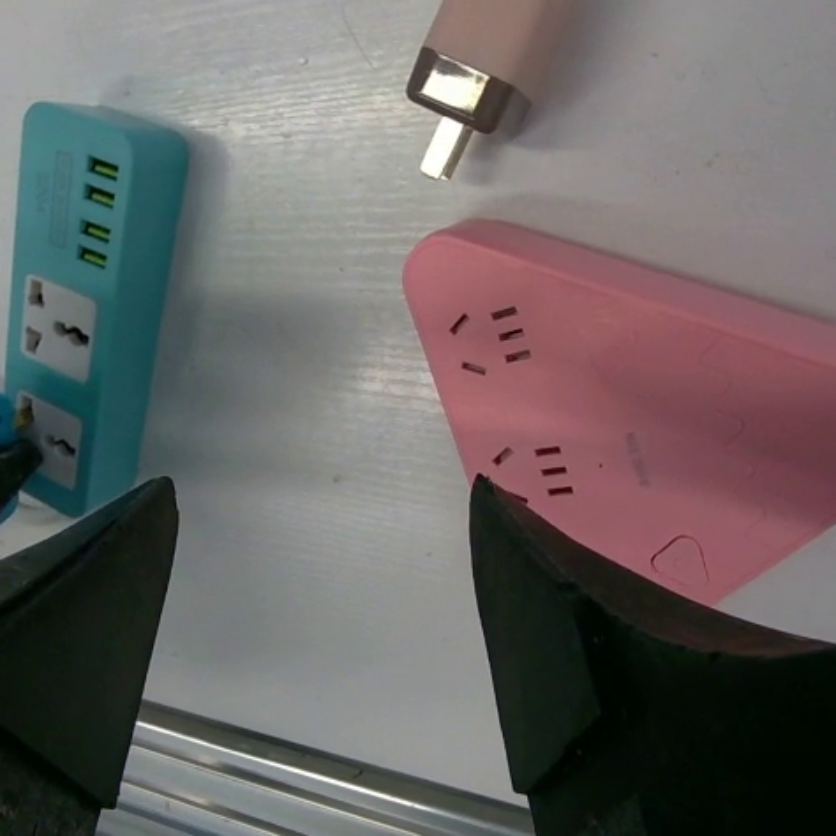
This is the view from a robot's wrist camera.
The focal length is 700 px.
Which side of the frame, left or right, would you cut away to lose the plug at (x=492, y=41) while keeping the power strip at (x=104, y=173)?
Right
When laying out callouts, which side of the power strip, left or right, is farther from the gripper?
Left
